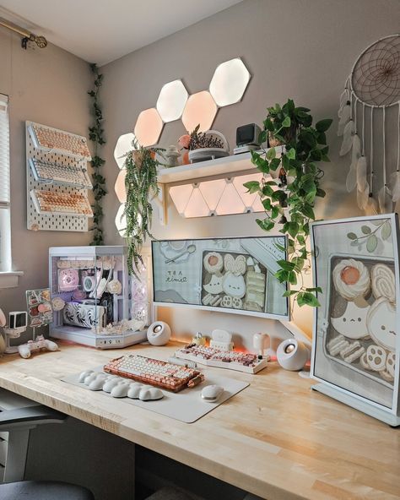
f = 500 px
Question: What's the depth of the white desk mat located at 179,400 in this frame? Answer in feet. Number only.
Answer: 5.7

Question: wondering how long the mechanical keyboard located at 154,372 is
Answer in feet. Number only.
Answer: 1.2

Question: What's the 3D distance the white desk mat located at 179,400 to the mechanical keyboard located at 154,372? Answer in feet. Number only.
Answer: 0.7

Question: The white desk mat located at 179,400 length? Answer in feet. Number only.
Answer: 2.1

